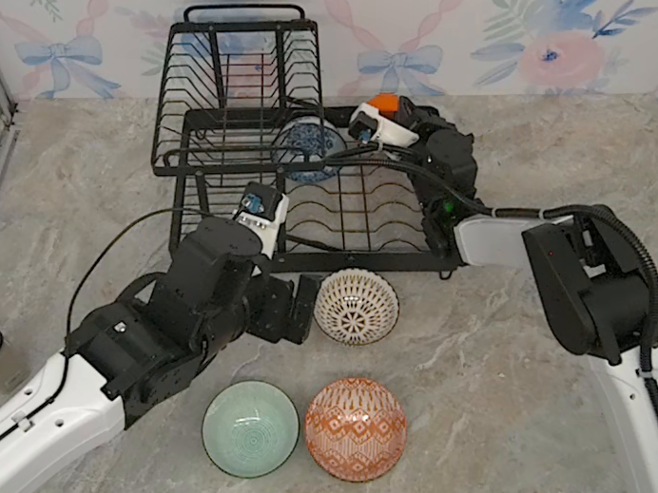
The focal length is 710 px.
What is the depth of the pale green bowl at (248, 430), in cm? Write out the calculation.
Opposite edges: (212, 465), (283, 394)
Real size ≈ 11.3 cm
Size in the image = √((283 − 212)² + (465 − 394)²) = 100 px
Distance = focal length × real size / size in the image = 710 × 11.3 / 100 = 80.2 cm
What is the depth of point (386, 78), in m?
1.236
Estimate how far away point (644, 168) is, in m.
1.153
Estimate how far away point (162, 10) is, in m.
1.108
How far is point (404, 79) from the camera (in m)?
1.240
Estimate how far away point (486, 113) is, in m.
1.233
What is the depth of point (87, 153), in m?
1.164
